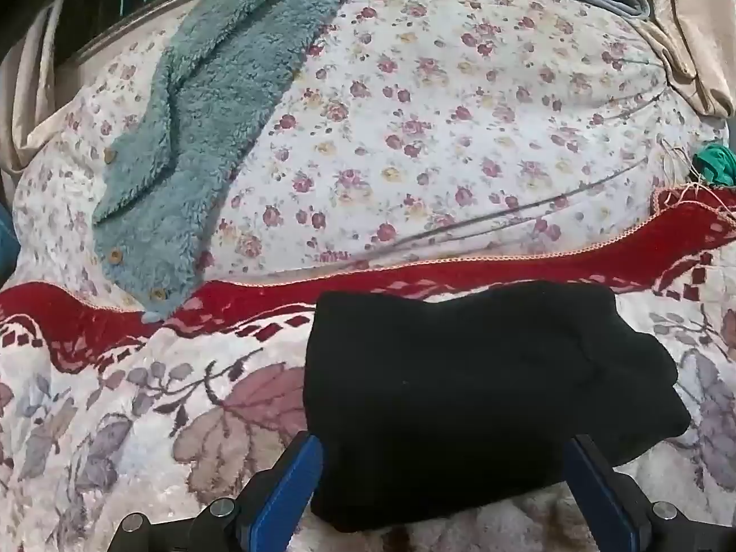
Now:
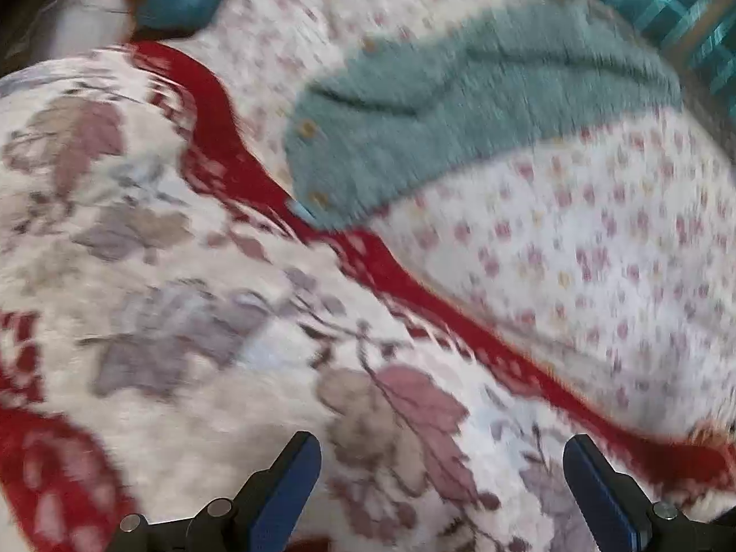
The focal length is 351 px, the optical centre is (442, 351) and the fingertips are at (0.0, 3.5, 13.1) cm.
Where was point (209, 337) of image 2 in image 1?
[87, 473]
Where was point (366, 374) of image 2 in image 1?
[217, 408]
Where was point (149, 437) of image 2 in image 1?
out of view
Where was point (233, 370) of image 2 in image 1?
[119, 483]
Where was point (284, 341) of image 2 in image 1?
[146, 431]
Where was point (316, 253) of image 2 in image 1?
[154, 342]
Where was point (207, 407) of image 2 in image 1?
[108, 523]
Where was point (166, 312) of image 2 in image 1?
[75, 477]
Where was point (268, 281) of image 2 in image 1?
[117, 396]
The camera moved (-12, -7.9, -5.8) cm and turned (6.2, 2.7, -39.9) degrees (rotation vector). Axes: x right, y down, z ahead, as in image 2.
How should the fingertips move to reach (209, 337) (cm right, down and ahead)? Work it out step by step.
Same point in image 1: (87, 473)
Lens distortion: too large to triangulate
Depth ≈ 20.3 cm
Right of the camera ≈ -16.1 cm
Down from the camera ≈ -0.9 cm
From the fingertips = (right, down, depth) - fingertips = (-16.1, -0.9, 20.3) - (0.0, 3.5, 13.1) = (-16.1, -4.4, 7.2) cm
Between the fingers? no
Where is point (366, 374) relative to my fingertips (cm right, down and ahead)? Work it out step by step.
Same point in image 1: (217, 408)
Lens distortion: too large to triangulate
Depth ≈ 27.9 cm
Right of the camera = (x - centre x) * depth / focal length = (366 - 442) * 27.9 / 351 = -6.0 cm
Down from the camera = (y - centre y) * depth / focal length = (374 - 351) * 27.9 / 351 = 1.8 cm
From the fingertips = (right, down, depth) - fingertips = (-6.0, 1.8, 27.9) - (0.0, 3.5, 13.1) = (-6.0, -1.7, 14.8) cm
Between the fingers? no
